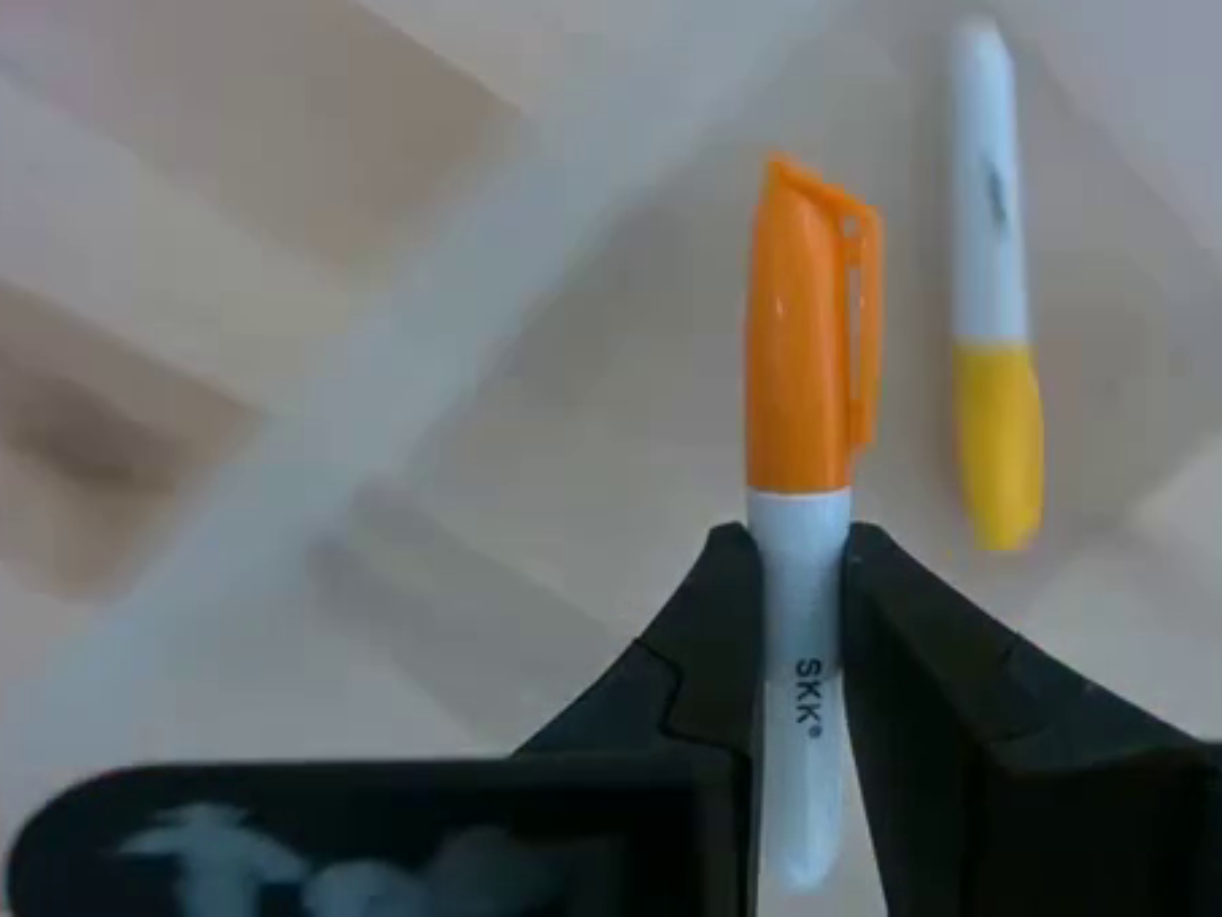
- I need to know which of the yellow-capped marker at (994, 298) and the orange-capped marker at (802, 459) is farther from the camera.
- the yellow-capped marker
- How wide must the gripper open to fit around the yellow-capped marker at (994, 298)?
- 0.5 inches
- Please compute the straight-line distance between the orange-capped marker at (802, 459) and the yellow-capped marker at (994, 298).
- 2.9 inches
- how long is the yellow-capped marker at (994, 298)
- 3.6 inches
